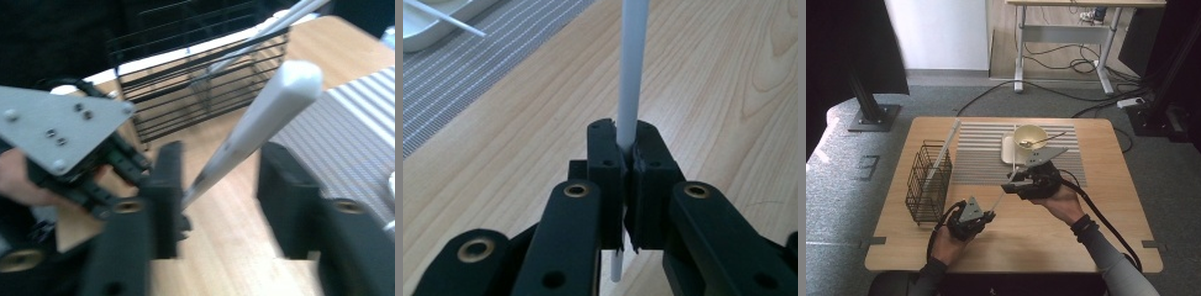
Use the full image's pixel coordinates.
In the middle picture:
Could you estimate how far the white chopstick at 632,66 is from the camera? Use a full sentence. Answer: The camera sees the white chopstick at 632,66 at a depth of 79 mm.
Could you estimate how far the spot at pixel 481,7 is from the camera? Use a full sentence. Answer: The camera sees the spot at pixel 481,7 at a depth of 287 mm.
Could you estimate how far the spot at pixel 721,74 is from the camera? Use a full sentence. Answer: The camera sees the spot at pixel 721,74 at a depth of 218 mm.
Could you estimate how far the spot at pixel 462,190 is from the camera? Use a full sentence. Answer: The camera sees the spot at pixel 462,190 at a depth of 180 mm.
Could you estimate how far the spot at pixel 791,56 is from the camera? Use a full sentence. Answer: The camera sees the spot at pixel 791,56 at a depth of 223 mm.
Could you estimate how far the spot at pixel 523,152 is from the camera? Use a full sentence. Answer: The camera sees the spot at pixel 523,152 at a depth of 192 mm.
